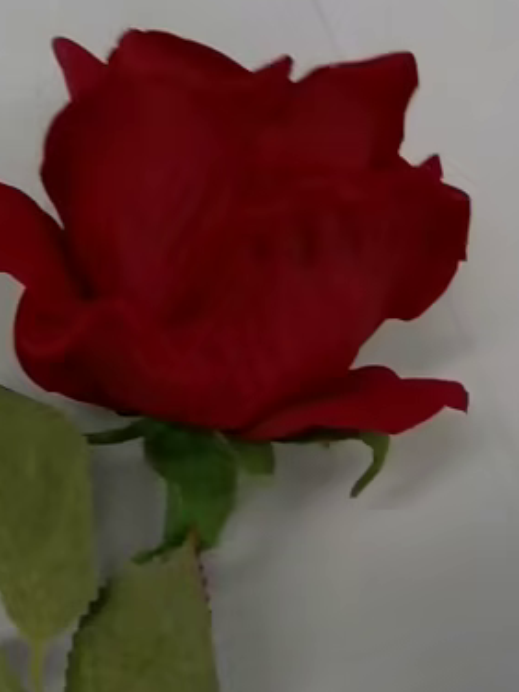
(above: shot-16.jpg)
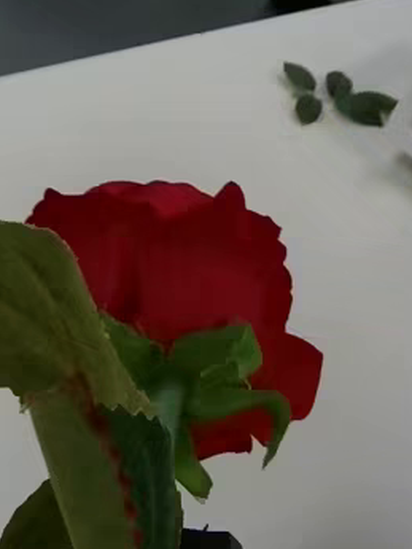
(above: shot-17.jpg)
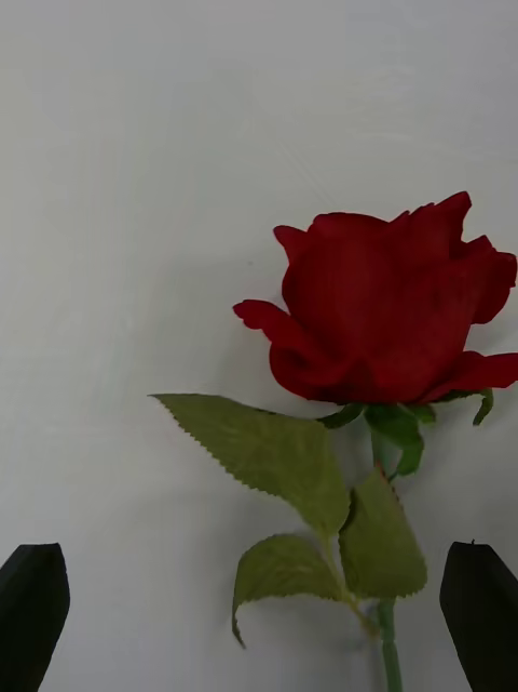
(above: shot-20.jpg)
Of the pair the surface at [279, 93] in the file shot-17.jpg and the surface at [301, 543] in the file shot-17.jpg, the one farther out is the surface at [279, 93] in the file shot-17.jpg.
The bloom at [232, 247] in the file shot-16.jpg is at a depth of 107 millimetres.
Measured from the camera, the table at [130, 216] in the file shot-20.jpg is 181 millimetres away.
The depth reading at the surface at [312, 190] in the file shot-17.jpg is 584 millimetres.
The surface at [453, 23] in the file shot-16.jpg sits 181 millimetres from the camera.
